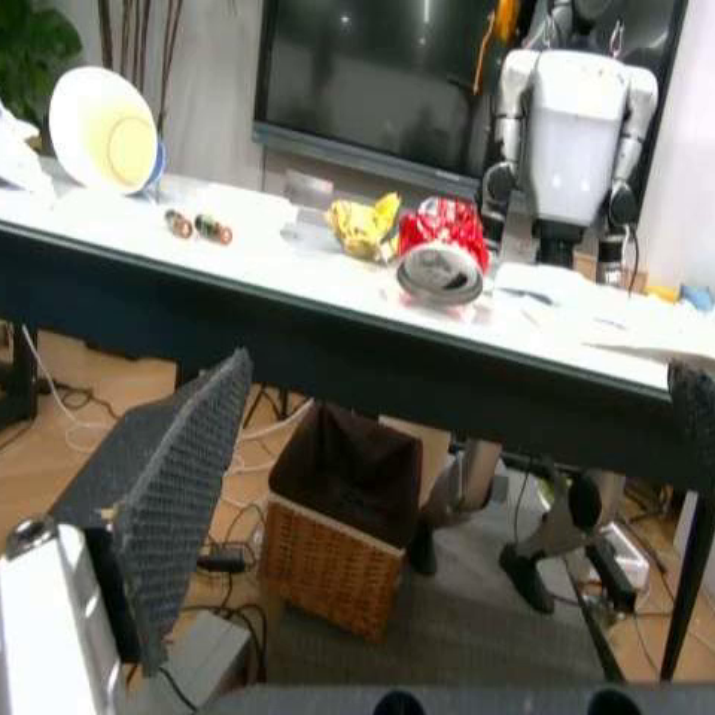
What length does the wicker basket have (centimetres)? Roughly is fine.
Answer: 30 cm
